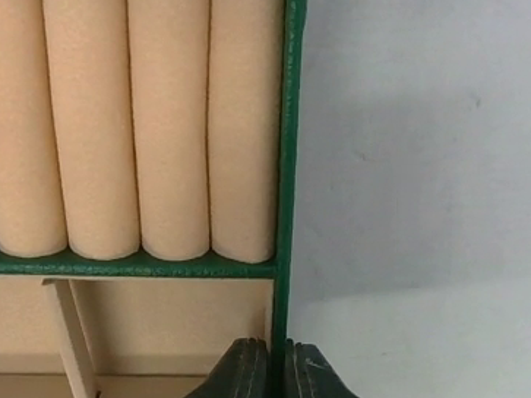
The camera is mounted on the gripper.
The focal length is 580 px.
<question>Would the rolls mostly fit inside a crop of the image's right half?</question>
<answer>no</answer>
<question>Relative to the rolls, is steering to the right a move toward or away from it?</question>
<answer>away from</answer>
